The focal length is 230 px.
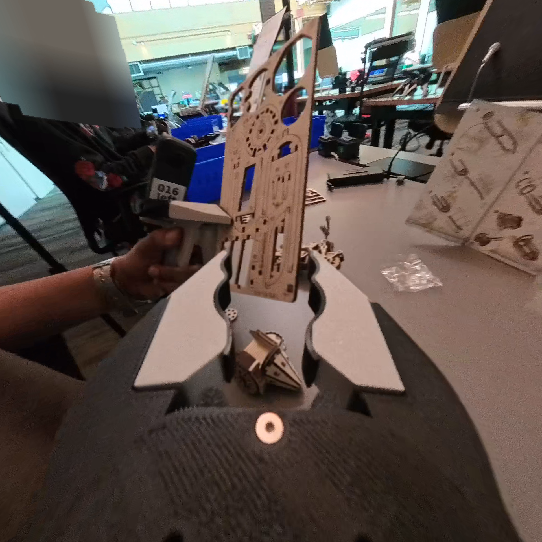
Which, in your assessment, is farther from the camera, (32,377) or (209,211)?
(32,377)

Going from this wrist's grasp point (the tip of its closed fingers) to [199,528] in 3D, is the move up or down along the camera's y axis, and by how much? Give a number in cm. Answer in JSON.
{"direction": "down", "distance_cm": 5.7}

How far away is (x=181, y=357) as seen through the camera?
6.9cm

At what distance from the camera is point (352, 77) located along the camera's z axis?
12.404ft

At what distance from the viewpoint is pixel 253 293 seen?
14.9 cm

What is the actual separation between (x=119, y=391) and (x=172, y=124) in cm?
195.8

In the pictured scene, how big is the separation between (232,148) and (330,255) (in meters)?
0.182

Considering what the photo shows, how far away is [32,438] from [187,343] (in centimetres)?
22.2

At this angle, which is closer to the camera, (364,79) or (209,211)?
(209,211)

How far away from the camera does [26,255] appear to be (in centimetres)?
233.9

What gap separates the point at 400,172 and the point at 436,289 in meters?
0.430

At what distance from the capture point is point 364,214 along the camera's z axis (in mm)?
450

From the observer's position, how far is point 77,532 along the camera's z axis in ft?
0.122

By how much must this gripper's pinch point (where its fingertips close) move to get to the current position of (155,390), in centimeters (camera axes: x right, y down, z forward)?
(-3.1, 4.7, -9.2)

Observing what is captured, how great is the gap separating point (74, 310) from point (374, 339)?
32.7 centimetres

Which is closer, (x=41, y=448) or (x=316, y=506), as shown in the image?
(x=316, y=506)

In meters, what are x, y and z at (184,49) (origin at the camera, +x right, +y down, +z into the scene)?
(-1.897, -4.840, 4.969)

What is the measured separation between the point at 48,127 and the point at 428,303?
3.848ft

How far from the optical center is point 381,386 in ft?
0.203

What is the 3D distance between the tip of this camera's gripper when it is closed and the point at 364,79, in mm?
2412

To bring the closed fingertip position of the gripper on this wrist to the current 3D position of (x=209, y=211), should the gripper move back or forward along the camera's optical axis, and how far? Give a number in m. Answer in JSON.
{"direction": "forward", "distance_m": 0.028}

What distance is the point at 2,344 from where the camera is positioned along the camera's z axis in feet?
0.819

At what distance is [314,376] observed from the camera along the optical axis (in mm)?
76

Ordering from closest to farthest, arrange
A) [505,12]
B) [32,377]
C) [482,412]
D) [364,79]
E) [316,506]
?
1. [316,506]
2. [482,412]
3. [32,377]
4. [505,12]
5. [364,79]

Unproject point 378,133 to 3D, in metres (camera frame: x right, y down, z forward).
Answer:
(1.091, -1.395, 2.310)

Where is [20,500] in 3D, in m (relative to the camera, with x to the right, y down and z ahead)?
(-0.168, 0.154, 0.153)

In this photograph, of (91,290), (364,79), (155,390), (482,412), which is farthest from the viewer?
(364,79)
